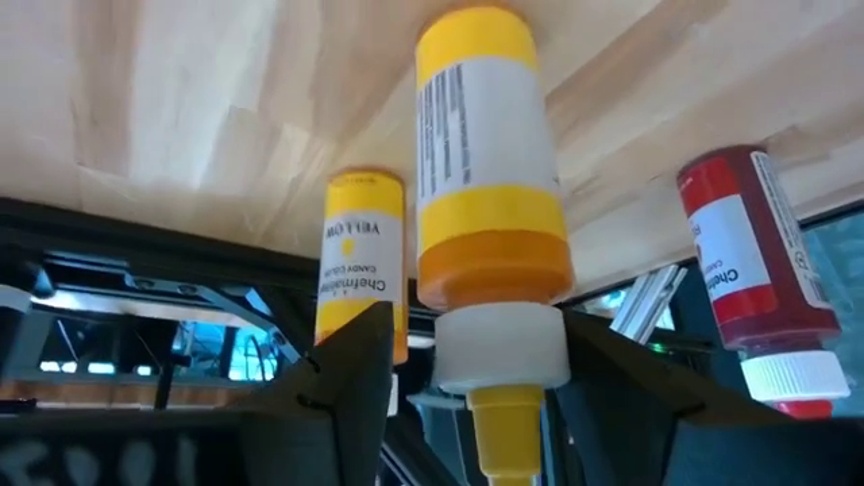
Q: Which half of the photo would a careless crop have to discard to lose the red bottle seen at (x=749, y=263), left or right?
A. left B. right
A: B
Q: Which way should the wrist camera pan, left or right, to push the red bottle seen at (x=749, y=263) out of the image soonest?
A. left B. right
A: A
